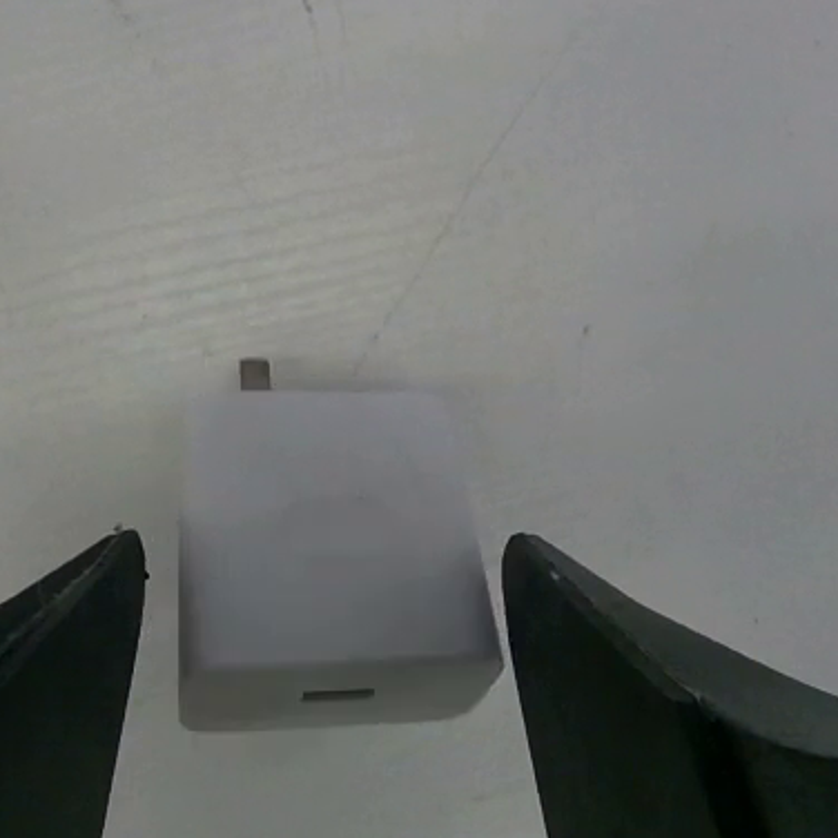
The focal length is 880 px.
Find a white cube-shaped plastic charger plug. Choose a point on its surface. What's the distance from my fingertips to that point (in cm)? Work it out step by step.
Where the fingertips would meet: at (321, 556), depth ≈ 14.9 cm
White cube-shaped plastic charger plug: at (308, 642), depth ≈ 14.4 cm
Forward = object depth − fingertip depth = 14.4 − 14.9 = -0.5 cm
Right of the fingertips ≈ -0.2 cm
Down from the fingertips ≈ 1.4 cm
Distance = √(forward² + right² + down²) = √((-0.5)² + (-0.2)² + 1.4²) = 1.5 cm
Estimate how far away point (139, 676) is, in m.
0.20
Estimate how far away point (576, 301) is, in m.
0.20
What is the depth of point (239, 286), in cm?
19.4
